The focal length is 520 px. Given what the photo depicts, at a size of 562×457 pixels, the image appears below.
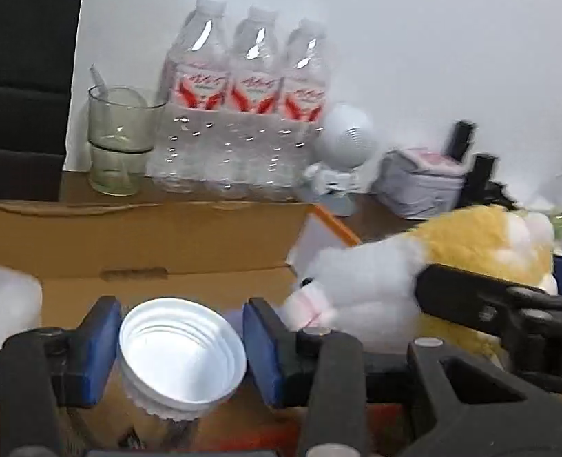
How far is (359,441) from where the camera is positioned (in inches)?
2.76

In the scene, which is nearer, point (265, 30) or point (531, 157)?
point (265, 30)

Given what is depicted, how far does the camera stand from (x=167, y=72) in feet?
1.81

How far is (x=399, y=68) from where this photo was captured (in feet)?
2.23

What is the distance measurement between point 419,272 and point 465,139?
632 millimetres

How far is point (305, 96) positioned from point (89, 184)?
0.888 ft

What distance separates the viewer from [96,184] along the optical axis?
55.1cm

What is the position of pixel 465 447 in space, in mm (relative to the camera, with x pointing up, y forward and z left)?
(-31, 65, -27)

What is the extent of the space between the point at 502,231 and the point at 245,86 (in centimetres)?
42.1

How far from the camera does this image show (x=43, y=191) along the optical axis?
46.5cm

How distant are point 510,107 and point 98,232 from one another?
0.70 metres

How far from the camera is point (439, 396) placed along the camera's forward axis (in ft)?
0.27

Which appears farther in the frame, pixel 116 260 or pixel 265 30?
pixel 265 30

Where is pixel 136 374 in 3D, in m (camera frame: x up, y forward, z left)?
(-0.040, 0.130, 0.037)

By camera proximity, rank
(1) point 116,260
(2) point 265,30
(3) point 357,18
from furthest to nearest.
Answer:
(3) point 357,18, (2) point 265,30, (1) point 116,260

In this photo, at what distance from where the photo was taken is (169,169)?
59.5cm

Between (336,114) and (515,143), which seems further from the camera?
(515,143)

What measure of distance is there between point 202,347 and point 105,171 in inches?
17.51

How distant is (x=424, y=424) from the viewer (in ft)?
0.27

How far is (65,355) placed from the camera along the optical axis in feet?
0.34

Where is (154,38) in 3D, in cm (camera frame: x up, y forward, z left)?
(21.5, 54.3, 13.9)

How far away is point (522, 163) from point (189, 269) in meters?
0.69

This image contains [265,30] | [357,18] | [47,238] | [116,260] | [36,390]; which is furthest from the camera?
[357,18]
